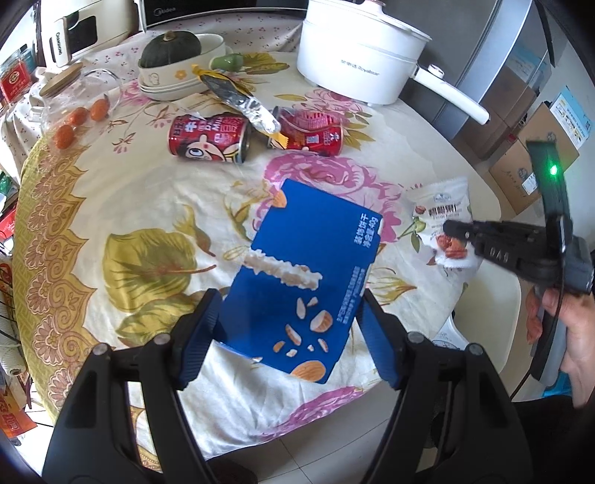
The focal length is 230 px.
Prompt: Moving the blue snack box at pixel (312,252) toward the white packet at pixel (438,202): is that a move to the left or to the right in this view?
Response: Right.

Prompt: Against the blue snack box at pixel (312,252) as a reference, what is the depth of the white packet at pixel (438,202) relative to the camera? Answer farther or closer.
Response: Farther.

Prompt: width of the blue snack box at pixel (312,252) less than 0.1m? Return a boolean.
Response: True

